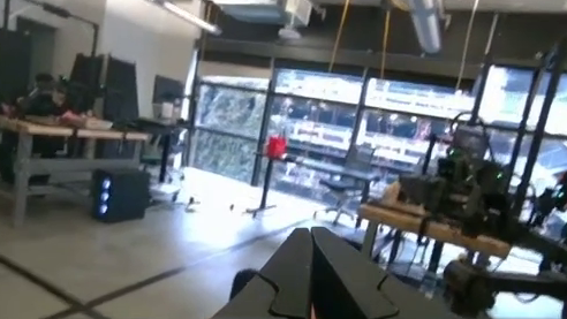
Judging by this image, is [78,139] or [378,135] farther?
[378,135]

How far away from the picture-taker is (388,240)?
2958 mm

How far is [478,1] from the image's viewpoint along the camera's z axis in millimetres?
4001

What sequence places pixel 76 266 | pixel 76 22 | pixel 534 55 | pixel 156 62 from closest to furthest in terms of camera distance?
pixel 76 266 < pixel 534 55 < pixel 76 22 < pixel 156 62

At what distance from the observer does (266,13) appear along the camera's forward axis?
191.06 inches

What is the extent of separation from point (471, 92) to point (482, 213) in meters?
3.983

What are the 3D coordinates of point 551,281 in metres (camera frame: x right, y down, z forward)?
(0.567, 0.259, 0.774)

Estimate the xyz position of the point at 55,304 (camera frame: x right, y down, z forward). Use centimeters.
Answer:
(-129.2, 82.4, 204.6)

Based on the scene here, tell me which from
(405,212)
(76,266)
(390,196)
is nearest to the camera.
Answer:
(405,212)

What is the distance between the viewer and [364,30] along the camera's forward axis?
4696 mm

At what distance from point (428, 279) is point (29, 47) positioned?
4922 millimetres

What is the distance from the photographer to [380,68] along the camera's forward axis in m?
4.607

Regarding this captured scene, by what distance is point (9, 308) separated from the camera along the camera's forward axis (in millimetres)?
1944

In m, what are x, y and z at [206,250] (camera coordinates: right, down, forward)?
(-0.679, 0.808, 3.261)

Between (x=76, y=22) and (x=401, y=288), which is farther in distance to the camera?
(x=76, y=22)

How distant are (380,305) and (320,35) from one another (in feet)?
16.907

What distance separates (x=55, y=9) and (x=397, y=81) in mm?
4087

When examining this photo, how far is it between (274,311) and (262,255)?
3.414 meters

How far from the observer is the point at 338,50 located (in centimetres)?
481.9

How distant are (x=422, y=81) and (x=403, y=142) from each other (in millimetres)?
739

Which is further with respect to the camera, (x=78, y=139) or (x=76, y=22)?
(x=76, y=22)

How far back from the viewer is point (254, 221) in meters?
4.364

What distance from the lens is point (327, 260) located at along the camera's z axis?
0.269 feet
